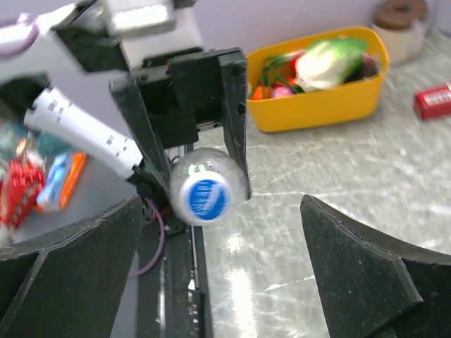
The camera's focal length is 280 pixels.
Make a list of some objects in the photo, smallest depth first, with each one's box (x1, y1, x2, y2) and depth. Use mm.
1. toy cabbage: [295, 37, 367, 92], 526 mm
2. red box: [413, 84, 451, 120], 543 mm
3. yellow plastic bin: [247, 27, 390, 132], 565 mm
4. jar with brown lid: [372, 0, 428, 64], 619 mm
5. red snack bag: [0, 158, 45, 228], 723 mm

